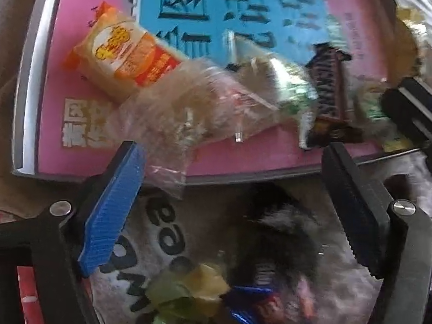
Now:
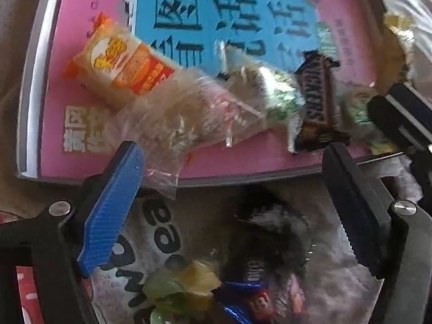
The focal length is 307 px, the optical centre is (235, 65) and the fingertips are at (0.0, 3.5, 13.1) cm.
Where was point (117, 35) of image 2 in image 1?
[121, 25]
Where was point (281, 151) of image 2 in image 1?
[292, 147]
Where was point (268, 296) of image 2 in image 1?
[278, 300]
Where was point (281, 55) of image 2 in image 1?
[291, 48]
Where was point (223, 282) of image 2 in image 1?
[231, 286]
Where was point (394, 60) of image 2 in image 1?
[406, 53]
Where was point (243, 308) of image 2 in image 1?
[252, 314]
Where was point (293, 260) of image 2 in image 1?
[304, 261]
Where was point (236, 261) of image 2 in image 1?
[244, 263]
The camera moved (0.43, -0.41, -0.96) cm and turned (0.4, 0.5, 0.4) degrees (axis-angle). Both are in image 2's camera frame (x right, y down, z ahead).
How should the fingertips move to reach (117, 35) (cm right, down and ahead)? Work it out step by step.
Same point in image 1: (121, 25)
Lens distortion: small
Corrected for the turn = (121, 25) rotated by (-0.4, -0.5, -0.4) degrees = (118, 28)
Parallax in y = 28 - 35 = -7 px, too small to triangulate
Estimated depth ≈ 18.1 cm
Right of the camera ≈ -7.4 cm
Down from the camera ≈ -1.9 cm
From the fingertips = (right, down, depth) - fingertips = (-7.4, -1.9, 18.1) - (0.0, 3.5, 13.1) = (-7.4, -5.4, 5.0) cm
If I closed now, would that point be between the fingertips? no
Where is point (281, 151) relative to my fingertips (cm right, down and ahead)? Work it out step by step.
Same point in image 1: (292, 147)
Lens distortion: small
Corrected for the turn = (292, 147) rotated by (-0.4, -0.5, -0.4) degrees = (290, 149)
Parallax in x = 290 - 281 = 9 px, too small to triangulate
Estimated depth ≈ 20.6 cm
Right of the camera ≈ 3.2 cm
Down from the camera ≈ 6.0 cm
From the fingertips = (right, down, depth) - fingertips = (3.2, 6.0, 20.6) - (0.0, 3.5, 13.1) = (3.2, 2.5, 7.5) cm
If I closed now, would that point be between the fingertips? no
